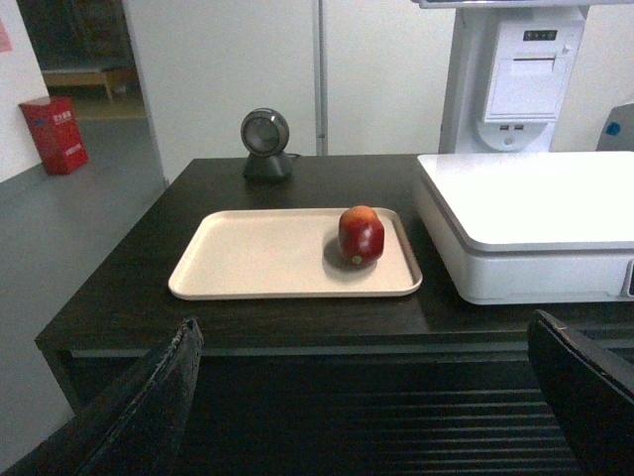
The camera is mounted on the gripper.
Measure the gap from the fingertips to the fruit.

Distance is 382 millimeters.

